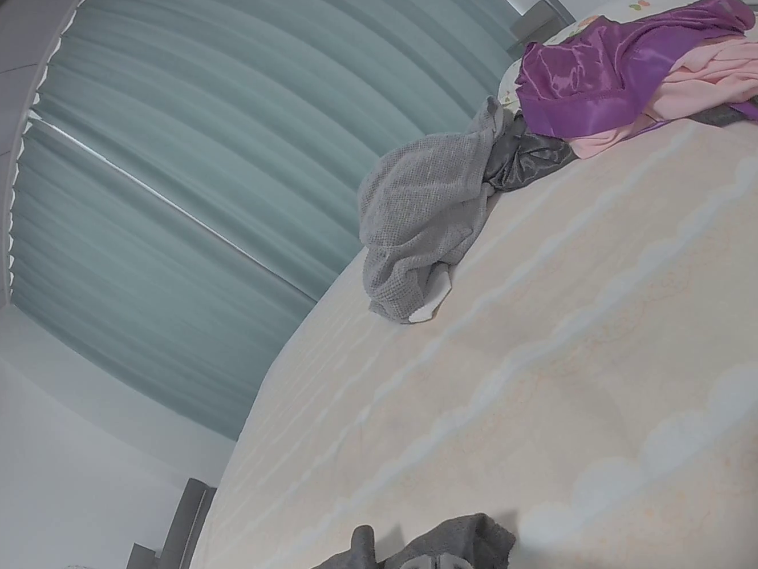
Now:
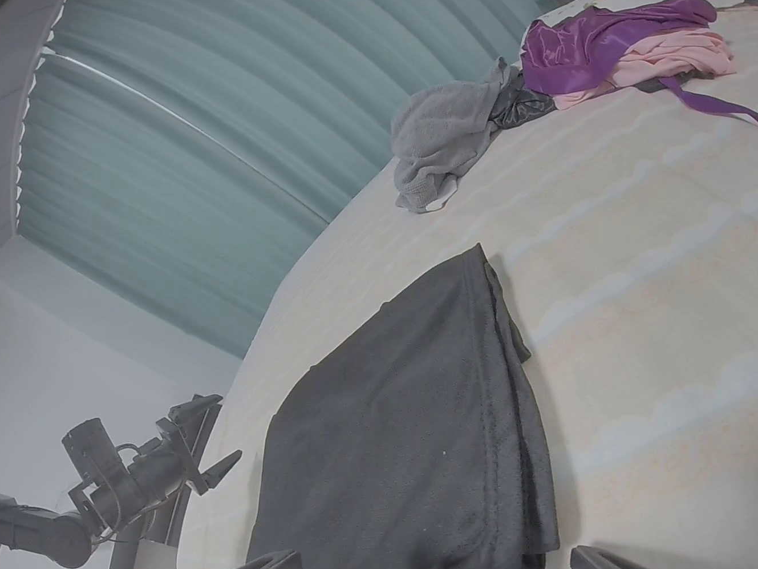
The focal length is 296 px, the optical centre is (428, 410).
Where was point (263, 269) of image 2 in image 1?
[253, 351]
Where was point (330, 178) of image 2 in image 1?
[314, 254]
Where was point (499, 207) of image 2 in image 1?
[535, 345]
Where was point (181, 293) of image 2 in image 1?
[172, 375]
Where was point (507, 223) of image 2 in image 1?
[562, 395]
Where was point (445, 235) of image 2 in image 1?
[441, 385]
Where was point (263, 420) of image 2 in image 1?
out of view
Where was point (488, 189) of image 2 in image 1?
[503, 296]
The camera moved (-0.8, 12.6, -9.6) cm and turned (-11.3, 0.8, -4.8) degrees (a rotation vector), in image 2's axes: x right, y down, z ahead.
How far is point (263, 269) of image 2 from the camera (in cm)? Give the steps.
In image 1: (253, 351)
Lens distortion: too large to triangulate
Depth ≈ 162.6 cm
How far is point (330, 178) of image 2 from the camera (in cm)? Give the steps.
In image 1: (314, 254)
Lens distortion: too large to triangulate
Depth ≈ 121.7 cm
